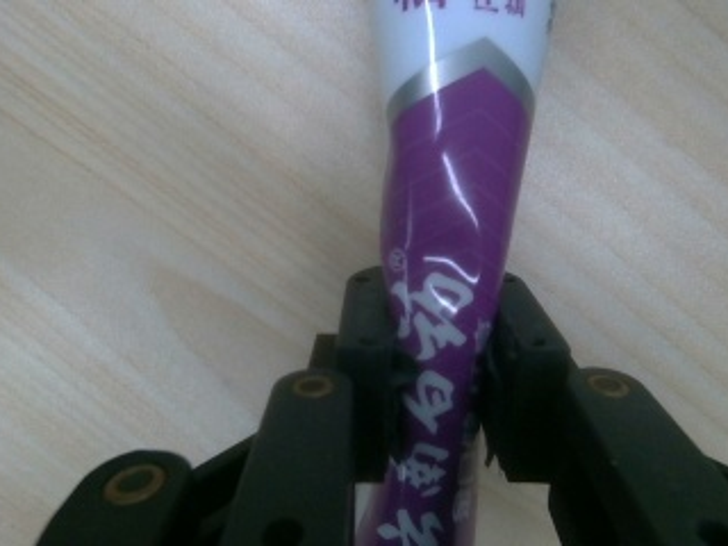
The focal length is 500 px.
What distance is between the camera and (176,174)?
0.115 m

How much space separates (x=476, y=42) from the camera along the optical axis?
66 millimetres

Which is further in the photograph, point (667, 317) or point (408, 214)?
point (667, 317)

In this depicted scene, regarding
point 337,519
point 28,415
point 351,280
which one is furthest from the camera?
point 28,415

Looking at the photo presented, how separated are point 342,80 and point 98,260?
2.78 inches

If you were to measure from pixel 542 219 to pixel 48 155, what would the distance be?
0.115m

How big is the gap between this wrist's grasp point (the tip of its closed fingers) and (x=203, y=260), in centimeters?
5.2

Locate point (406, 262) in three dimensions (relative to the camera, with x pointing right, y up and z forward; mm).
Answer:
(6, 2, 74)

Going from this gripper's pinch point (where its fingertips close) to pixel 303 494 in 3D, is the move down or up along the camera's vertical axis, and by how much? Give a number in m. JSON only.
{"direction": "down", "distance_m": 0.016}

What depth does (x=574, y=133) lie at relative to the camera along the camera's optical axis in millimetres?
109

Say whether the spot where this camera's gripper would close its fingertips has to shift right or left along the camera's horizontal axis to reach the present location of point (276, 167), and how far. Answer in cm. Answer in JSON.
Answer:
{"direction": "left", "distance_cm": 3.3}

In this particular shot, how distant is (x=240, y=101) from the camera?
112 mm

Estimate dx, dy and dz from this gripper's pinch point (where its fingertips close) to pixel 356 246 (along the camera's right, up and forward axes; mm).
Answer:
(-15, 13, 4)

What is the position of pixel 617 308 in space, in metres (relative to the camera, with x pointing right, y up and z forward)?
(0.061, -0.008, 0.115)

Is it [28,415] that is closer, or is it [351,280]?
[351,280]

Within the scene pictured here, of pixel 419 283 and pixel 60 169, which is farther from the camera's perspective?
pixel 60 169

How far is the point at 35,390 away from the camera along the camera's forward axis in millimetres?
125

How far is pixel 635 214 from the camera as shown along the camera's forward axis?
0.366 ft

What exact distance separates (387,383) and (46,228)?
0.094 m

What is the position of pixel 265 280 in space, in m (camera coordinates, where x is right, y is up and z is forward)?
(-0.023, -0.002, 0.118)

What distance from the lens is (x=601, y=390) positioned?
0.066 metres

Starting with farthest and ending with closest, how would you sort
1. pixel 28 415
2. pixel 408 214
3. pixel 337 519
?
1. pixel 28 415
2. pixel 408 214
3. pixel 337 519

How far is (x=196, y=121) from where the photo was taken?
11.3 cm

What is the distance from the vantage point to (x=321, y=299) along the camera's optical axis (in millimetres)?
118

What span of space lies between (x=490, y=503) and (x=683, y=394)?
0.055m

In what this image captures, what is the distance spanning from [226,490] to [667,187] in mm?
110
